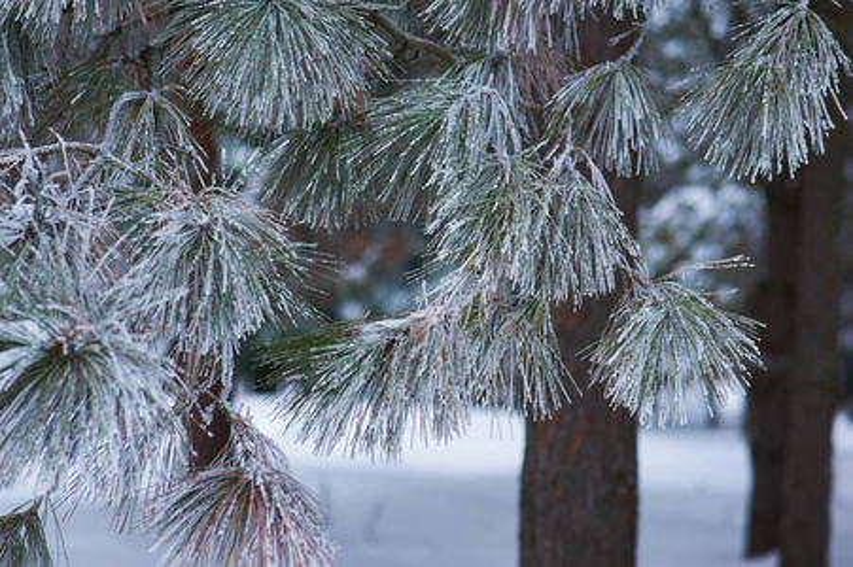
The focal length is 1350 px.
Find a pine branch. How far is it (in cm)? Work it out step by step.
Location: (411, 38)
Endpoints: (367, 14), (456, 61)
Span in pixels = √((456 - 367)² + (61 - 14)²) = 101 px
Physical span ≈ 13.0 cm
Distance from the camera = focal length × physical span / span in pixels = 1350 × 13.0 / 101 = 173.8 cm
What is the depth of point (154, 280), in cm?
136.0
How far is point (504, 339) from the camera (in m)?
1.49
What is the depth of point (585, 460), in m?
2.16
